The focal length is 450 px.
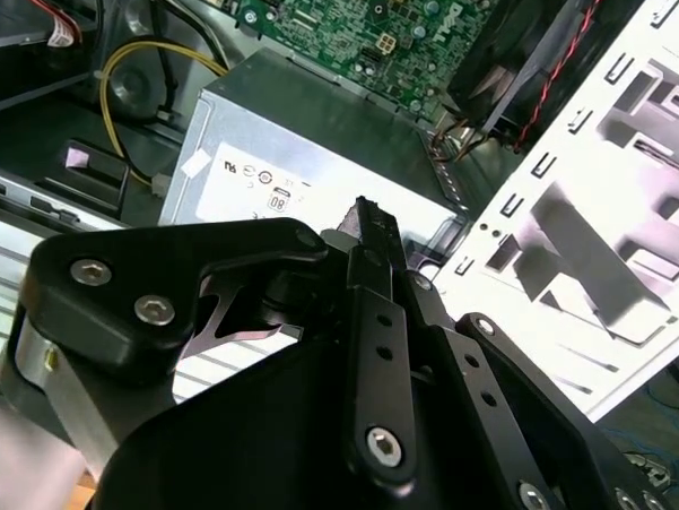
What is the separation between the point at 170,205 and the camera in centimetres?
22.4

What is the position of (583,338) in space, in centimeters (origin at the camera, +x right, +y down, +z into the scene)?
(25.5, 8.7, 46.6)

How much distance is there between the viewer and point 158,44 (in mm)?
287

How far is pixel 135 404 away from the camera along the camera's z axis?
71 mm

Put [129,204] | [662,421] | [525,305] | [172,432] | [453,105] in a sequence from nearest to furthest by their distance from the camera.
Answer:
[172,432] → [129,204] → [453,105] → [525,305] → [662,421]

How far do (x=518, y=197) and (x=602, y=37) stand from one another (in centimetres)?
6.9

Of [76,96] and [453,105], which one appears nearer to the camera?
[453,105]

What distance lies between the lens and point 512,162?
222 mm

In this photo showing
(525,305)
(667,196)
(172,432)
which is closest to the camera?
(172,432)

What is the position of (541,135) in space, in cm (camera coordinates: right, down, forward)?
(8.8, -5.2, 19.5)

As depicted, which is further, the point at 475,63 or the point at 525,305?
the point at 525,305

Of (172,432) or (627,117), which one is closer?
(172,432)

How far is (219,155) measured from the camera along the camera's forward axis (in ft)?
0.69

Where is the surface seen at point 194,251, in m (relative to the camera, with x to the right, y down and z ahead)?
(-0.030, -0.001, 0.093)

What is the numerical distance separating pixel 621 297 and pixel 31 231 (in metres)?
0.33

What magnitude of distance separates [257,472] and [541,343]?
470 millimetres

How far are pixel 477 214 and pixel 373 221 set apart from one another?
0.336 feet

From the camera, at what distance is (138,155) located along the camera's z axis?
0.32 m

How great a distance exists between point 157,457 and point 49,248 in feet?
0.14

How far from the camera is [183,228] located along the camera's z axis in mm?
99

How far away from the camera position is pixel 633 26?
164 millimetres

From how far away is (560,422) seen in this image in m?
0.09
